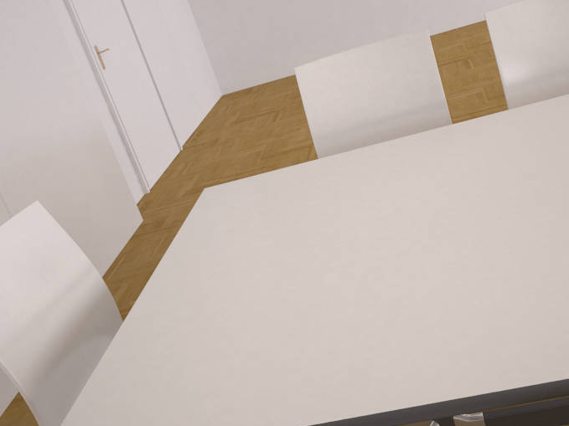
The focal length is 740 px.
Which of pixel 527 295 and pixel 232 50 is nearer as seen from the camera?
pixel 527 295

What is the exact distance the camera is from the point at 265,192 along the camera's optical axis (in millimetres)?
2113

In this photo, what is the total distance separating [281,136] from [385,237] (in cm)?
369

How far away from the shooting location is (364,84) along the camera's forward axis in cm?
252

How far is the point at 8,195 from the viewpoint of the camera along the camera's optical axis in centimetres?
331

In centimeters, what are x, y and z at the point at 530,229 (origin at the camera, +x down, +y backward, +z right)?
(3, -143, 48)

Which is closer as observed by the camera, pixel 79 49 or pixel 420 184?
pixel 420 184

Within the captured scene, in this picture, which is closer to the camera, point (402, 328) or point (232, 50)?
point (402, 328)

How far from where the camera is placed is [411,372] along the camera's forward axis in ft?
3.80

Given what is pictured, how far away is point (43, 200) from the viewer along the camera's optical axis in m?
3.56

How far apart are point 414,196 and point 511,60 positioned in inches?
35.1

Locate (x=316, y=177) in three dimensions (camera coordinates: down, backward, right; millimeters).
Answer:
(-99, -2084, 90)

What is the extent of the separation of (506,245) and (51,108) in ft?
9.69

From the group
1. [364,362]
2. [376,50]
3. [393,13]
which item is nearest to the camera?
[364,362]

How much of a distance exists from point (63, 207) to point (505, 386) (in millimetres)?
3013

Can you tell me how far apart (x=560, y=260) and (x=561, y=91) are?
127cm

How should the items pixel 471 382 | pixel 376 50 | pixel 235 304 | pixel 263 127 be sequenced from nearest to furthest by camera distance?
pixel 471 382
pixel 235 304
pixel 376 50
pixel 263 127

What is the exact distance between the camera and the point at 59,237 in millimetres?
1985

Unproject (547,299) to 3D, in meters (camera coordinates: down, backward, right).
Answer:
(0.14, -1.21, 0.43)

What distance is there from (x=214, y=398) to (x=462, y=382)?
16.5 inches

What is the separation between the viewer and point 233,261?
1.75 m

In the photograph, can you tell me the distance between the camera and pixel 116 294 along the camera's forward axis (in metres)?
3.66

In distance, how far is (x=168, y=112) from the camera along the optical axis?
578 centimetres
